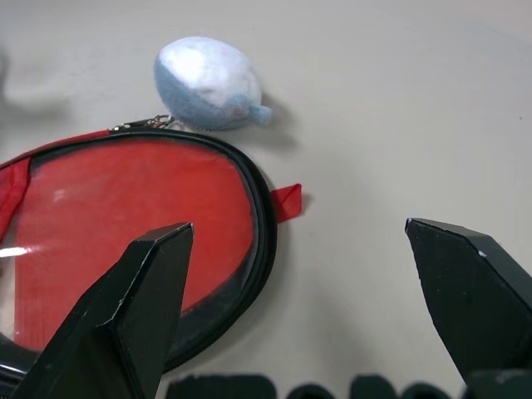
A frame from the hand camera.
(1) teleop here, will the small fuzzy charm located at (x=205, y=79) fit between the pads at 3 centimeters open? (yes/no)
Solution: No.
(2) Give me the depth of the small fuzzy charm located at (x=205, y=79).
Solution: 21.6 centimeters.
